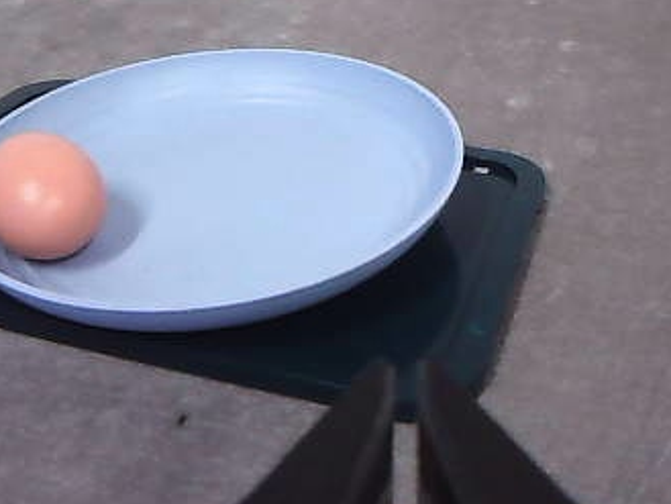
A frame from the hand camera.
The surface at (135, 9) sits 58.0 cm from the camera.
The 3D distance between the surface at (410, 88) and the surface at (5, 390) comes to 20.2 cm.
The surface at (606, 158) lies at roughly 42.2 cm from the camera.
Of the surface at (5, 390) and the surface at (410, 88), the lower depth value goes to the surface at (5, 390).
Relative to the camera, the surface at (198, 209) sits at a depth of 37.9 cm.
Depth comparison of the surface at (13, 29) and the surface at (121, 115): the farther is the surface at (13, 29).
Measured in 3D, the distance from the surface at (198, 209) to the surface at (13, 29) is 24.8 cm.
